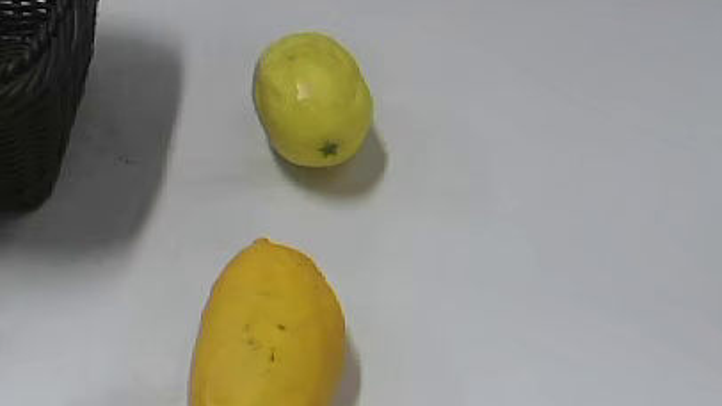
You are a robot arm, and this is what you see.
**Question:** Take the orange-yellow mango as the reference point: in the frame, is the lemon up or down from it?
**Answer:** Up.

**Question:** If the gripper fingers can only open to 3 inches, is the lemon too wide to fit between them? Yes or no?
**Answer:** No.

